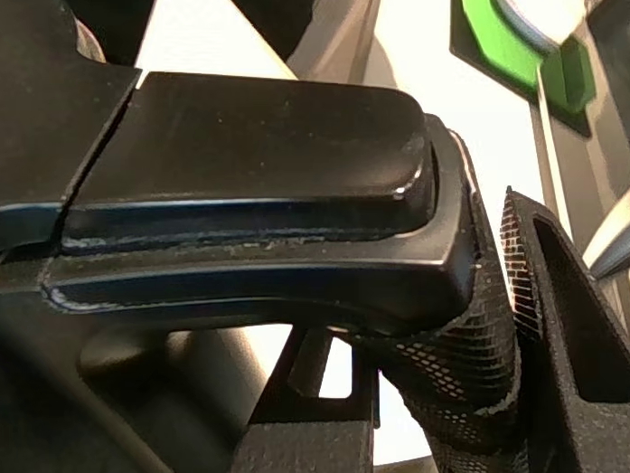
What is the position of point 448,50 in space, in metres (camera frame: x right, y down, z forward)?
(0.175, -0.242, 0.741)

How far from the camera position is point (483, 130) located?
66.6 cm

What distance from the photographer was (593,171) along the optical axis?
532mm

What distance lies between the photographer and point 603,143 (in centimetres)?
53.2

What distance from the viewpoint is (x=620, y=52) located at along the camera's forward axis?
559 millimetres

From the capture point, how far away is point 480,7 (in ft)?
2.616

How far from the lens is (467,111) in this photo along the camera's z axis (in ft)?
2.219

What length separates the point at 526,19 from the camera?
2.555 feet

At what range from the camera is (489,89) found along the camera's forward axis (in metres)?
0.720

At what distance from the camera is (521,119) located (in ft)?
2.312
